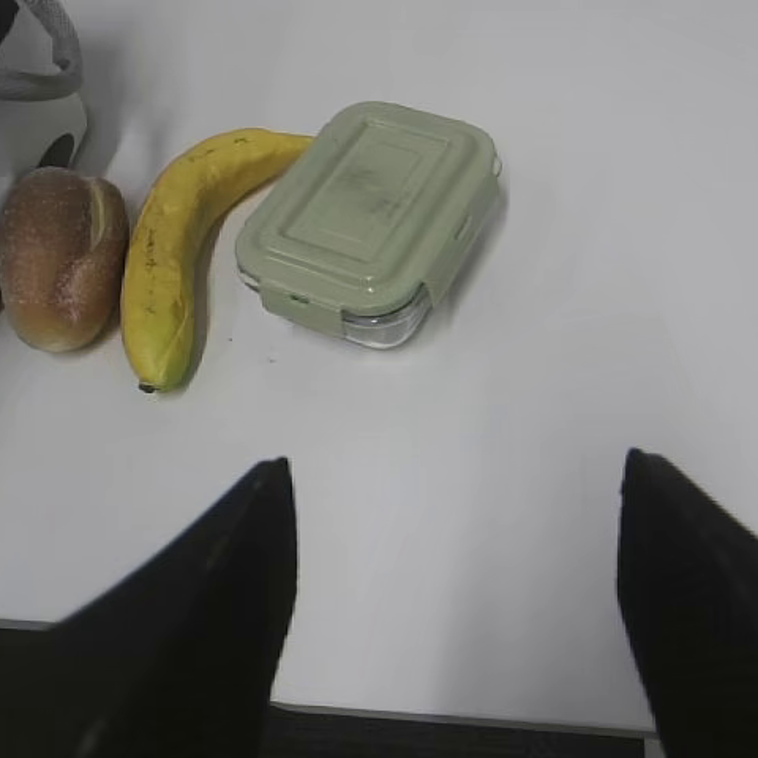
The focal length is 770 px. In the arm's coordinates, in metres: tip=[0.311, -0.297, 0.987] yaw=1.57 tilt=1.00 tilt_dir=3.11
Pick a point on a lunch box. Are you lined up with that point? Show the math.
Lunch box: pixel (373, 215)
Going straight down, the gripper lands at: (424, 727)
Offset right in the image ≈ -0.028 m
Offset up in the image ≈ 0.230 m
Image right, in the arm's axes = (cos(yaw), sin(yaw)) = (cos(1.57), sin(1.57)) = (0.001, 1.000)
Image up, in the arm's axes = (-sin(yaw), cos(yaw)) = (-1.000, 0.001)
Move = offset right × image right + offset up × image up = -0.028 × (0.001, 1.000) + 0.230 × (-1.000, 0.001) = (-0.230, -0.028) m
Target = tip + move = (0.311, -0.297) + (-0.230, -0.028) = (0.081, -0.325) m
Distance to move = √((-0.230)² + (-0.028)²) = 0.232 m
Lined up (within 0.02 m)? 0.232 ≥ 0.02, so no
